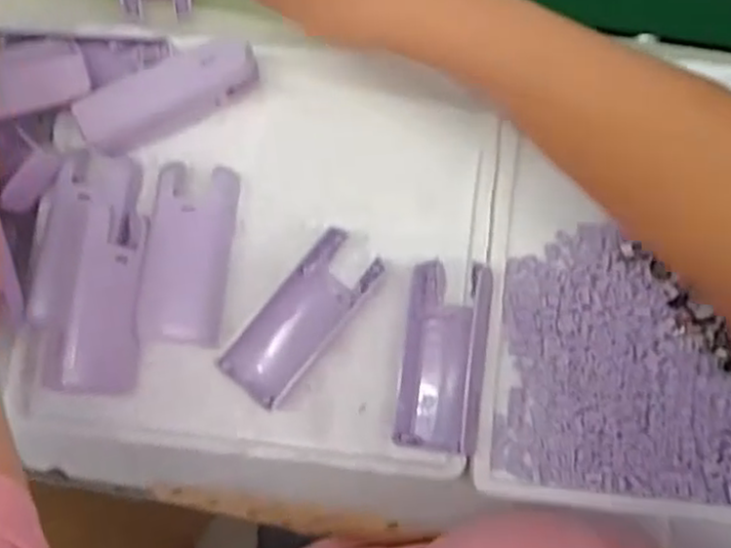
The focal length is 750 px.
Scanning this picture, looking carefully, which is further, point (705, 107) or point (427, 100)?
point (427, 100)

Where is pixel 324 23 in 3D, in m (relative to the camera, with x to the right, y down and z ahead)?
(-0.020, -0.122, 0.363)

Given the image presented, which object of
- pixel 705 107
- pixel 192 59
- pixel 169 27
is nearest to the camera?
pixel 705 107

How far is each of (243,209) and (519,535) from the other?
9.73 inches

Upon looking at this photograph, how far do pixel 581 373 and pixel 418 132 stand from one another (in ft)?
0.575

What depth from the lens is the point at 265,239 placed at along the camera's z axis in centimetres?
45.7

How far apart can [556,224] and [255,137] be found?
0.634 ft

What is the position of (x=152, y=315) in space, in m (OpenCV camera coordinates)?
(-0.127, 0.025, 0.444)

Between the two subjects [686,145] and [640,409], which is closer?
[686,145]

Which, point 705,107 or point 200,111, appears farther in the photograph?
point 200,111

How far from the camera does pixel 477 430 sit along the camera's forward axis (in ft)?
1.438

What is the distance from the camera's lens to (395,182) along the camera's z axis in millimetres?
461

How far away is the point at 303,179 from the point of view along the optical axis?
0.458 m

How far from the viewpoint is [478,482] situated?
0.432m

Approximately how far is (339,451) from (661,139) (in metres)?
0.246

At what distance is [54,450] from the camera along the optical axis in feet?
1.491

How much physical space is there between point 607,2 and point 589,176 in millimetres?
490

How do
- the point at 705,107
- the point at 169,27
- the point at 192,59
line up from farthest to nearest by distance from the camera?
the point at 169,27, the point at 192,59, the point at 705,107

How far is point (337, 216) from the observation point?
0.460 m

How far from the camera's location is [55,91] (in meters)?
0.430

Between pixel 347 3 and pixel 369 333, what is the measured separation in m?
0.197

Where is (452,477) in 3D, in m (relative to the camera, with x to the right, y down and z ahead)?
(0.050, 0.118, 0.433)

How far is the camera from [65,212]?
1.414ft
